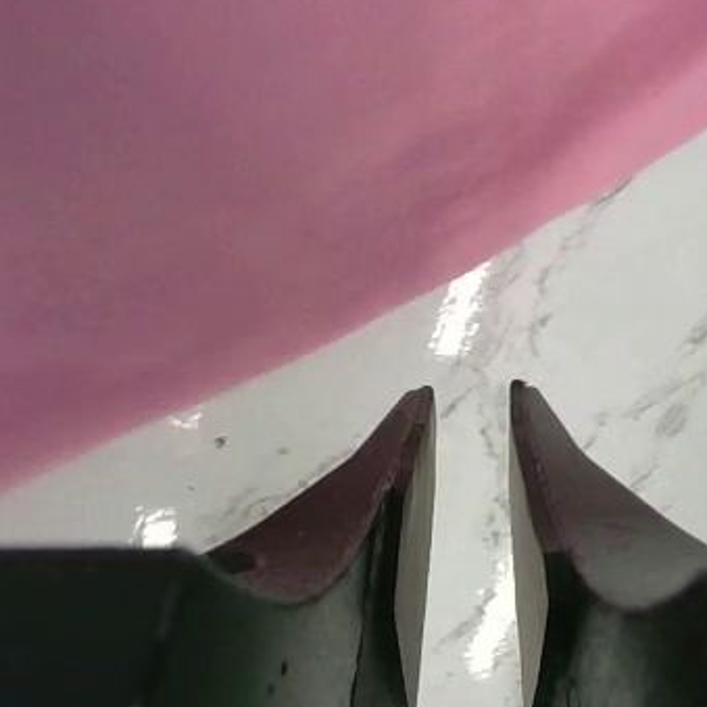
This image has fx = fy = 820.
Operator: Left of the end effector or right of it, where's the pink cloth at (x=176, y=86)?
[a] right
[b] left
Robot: b
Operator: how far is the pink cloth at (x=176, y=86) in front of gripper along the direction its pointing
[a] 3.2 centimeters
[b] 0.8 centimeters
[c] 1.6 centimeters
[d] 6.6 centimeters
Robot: a
